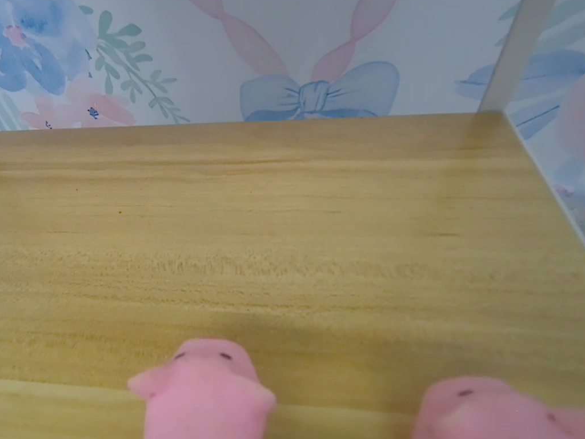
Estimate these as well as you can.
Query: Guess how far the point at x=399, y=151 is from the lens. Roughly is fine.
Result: Estimated at 19 centimetres.
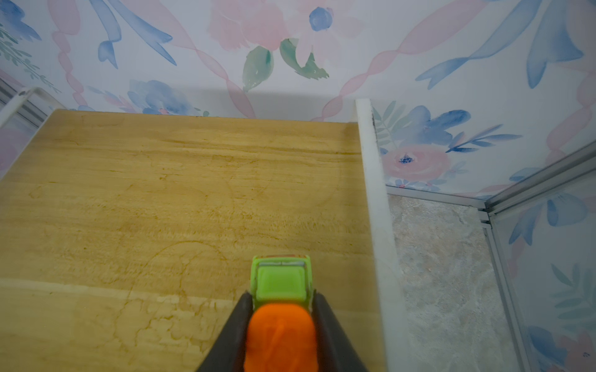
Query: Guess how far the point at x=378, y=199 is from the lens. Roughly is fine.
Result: Estimated at 12 centimetres.
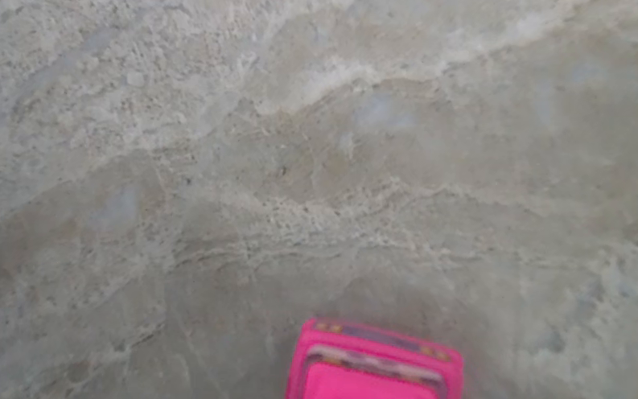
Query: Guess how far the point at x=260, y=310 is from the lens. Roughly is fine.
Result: Estimated at 11 centimetres.
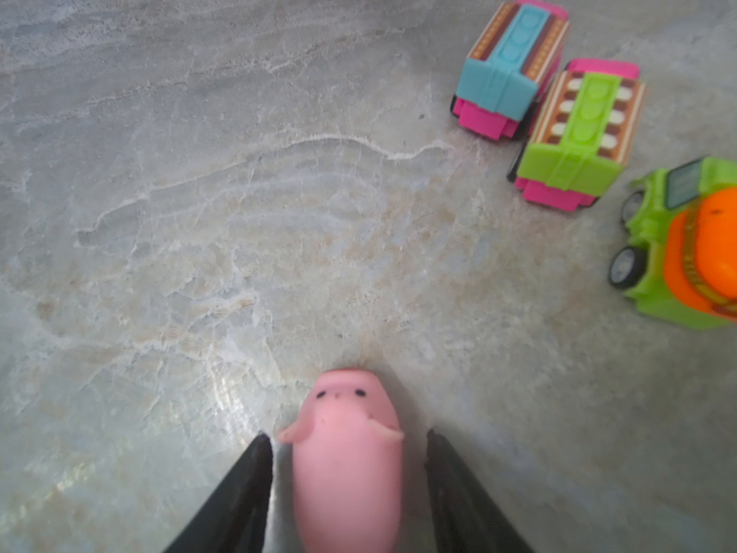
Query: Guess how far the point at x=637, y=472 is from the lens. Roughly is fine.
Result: Estimated at 10 centimetres.
